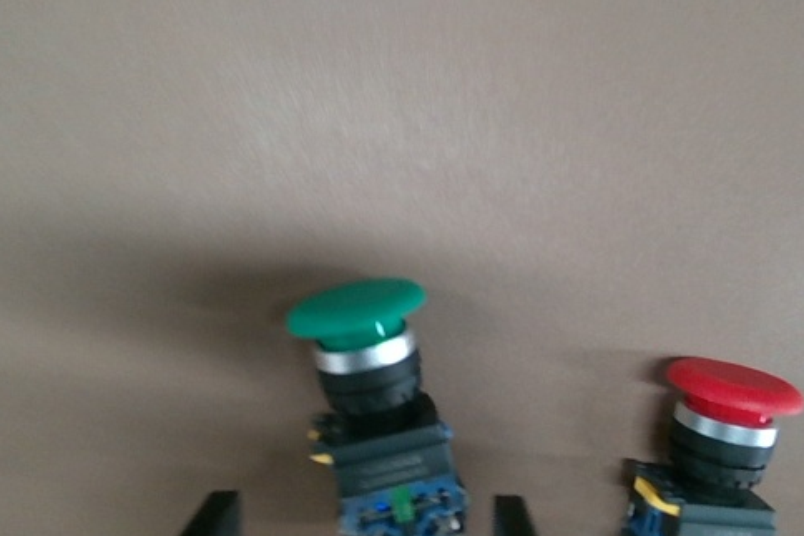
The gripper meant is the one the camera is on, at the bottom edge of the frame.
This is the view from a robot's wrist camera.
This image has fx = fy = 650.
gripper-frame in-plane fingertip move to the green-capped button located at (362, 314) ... 0.2 centimetres to the left, 5.3 centimetres up
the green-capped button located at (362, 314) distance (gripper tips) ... 5.5 centimetres
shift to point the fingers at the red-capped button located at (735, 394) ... 10.6 centimetres to the right, 2.7 centimetres up
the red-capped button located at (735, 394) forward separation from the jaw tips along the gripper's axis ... 2.8 centimetres
